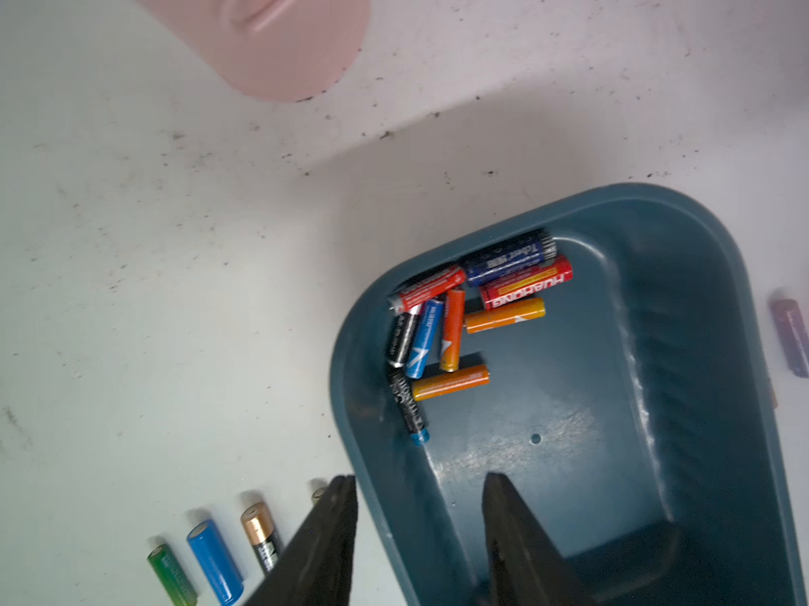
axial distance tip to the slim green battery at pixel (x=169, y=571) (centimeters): 5.4
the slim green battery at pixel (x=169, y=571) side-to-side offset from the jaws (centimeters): left by 15.7
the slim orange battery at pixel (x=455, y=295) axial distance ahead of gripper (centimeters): 9.9
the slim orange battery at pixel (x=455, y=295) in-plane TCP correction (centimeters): right by 1.7 / up by 0.8
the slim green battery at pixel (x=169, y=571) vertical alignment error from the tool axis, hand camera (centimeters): down by 14.8
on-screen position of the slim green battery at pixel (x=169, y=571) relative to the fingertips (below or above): below
